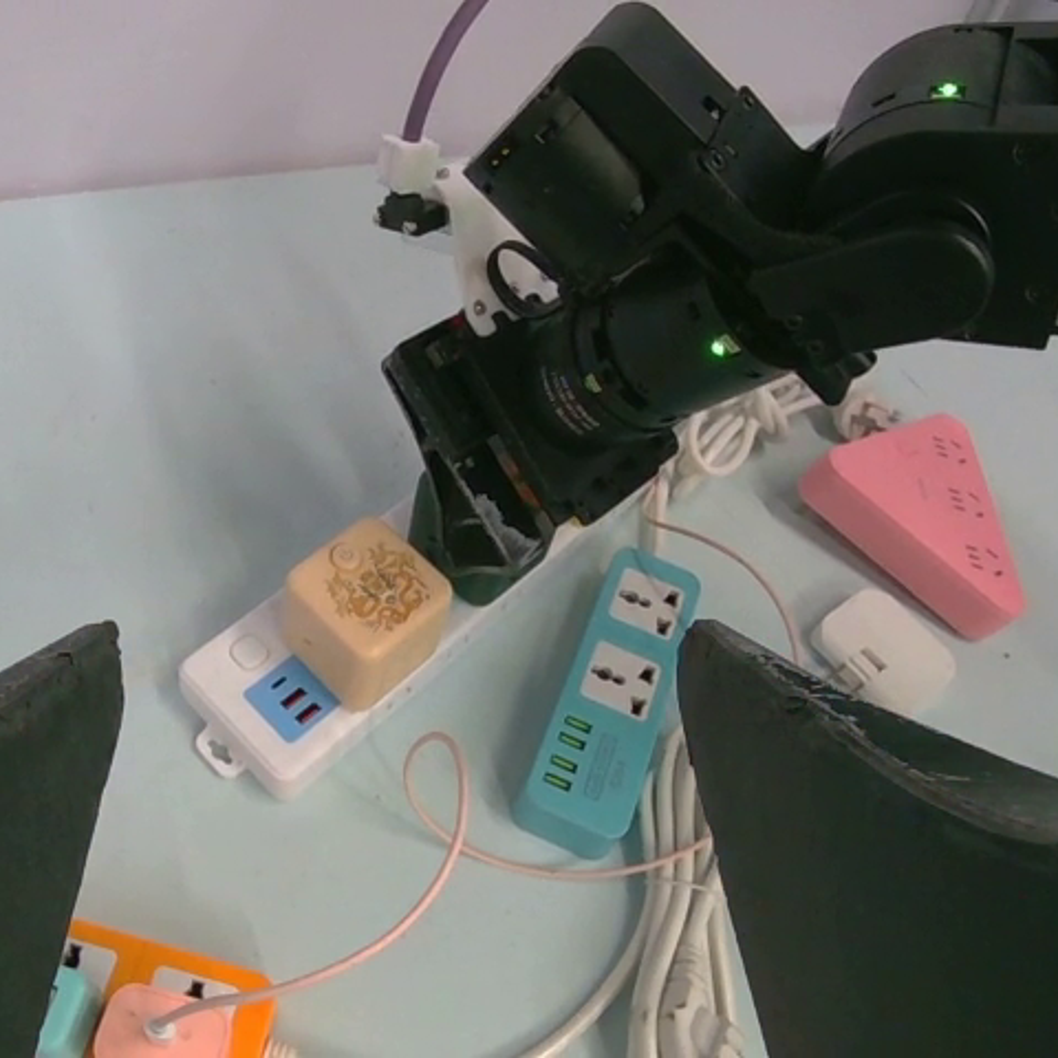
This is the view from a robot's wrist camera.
After a quarter turn clockwise of the image, which of the white strip at pixel (x=258, y=706) or the pink triangular strip at pixel (x=922, y=519) lies closer to the left edge? -> the white strip
If the pink triangular strip at pixel (x=922, y=519) and the white strip at pixel (x=258, y=706) traded places, would the white strip at pixel (x=258, y=706) then be on the left or right of the pink triangular strip at pixel (x=922, y=519) in the photo? -> right
If the white strip at pixel (x=258, y=706) and the pink triangular strip at pixel (x=922, y=519) are sorted by x with reverse=True, which ends up last, the white strip at pixel (x=258, y=706) or the pink triangular strip at pixel (x=922, y=519)? -> the white strip
